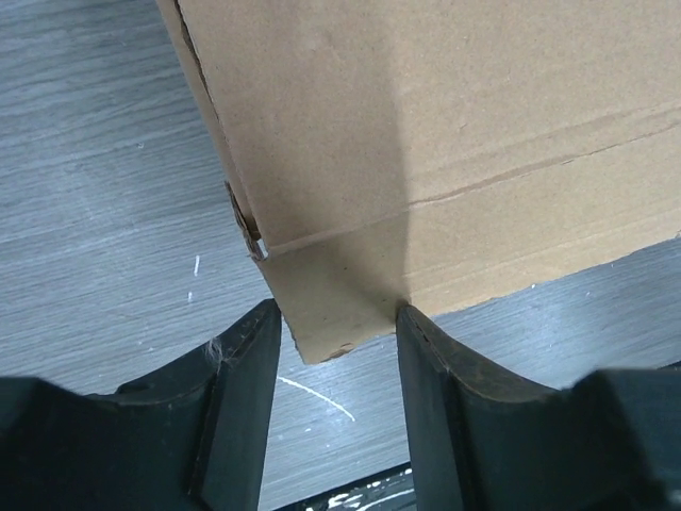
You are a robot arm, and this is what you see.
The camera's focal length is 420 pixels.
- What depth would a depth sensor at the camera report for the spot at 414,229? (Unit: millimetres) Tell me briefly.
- Approximately 126 mm.
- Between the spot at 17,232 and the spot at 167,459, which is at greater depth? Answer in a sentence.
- The more distant is the spot at 17,232.
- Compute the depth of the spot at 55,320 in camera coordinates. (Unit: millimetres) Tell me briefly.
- Around 188 mm.
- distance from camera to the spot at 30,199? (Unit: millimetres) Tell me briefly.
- 163 mm or so.
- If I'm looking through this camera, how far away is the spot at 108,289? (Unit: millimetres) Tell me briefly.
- 188 mm or so.
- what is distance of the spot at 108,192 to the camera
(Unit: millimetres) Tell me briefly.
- Somewhere near 170 mm.
